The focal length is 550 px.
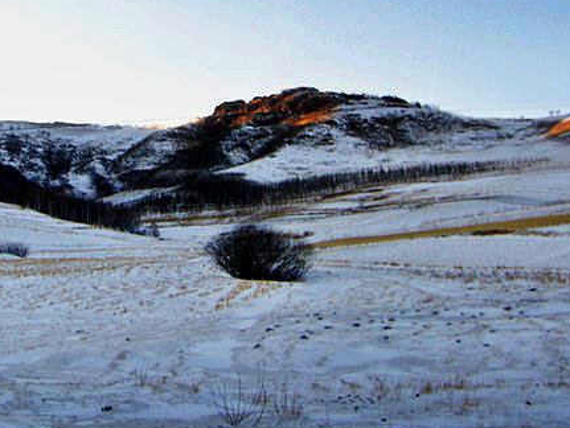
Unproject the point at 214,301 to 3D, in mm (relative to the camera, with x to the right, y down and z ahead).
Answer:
(-2489, 3103, 19415)

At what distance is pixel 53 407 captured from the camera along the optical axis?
329 inches

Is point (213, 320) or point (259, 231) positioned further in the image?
point (259, 231)

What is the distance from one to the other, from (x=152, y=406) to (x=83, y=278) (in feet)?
62.2

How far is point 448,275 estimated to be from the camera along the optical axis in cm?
2707

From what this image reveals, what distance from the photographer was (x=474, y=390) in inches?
388

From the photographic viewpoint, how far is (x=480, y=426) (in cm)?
805

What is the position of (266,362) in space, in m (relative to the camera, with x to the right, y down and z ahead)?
(-0.42, 3.18, 11.92)

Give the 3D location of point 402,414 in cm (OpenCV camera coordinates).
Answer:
(173, 298, 856)

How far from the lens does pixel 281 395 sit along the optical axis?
9.59 meters

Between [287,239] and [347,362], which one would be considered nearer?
[347,362]

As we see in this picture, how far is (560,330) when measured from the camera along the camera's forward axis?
14255 millimetres

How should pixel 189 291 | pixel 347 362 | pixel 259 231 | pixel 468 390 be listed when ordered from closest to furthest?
pixel 468 390 < pixel 347 362 < pixel 189 291 < pixel 259 231

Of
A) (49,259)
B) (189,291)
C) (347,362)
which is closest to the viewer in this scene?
(347,362)

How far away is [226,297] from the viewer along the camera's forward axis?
65.9 ft

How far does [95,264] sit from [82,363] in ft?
92.1

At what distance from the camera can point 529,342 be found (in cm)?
1320

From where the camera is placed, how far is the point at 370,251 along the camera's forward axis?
1855 inches

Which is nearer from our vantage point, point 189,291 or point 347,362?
point 347,362

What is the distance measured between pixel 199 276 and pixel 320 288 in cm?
705

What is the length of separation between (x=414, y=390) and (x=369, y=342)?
3.54 m

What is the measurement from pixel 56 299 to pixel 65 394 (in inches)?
471

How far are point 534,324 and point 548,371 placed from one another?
4.33 meters
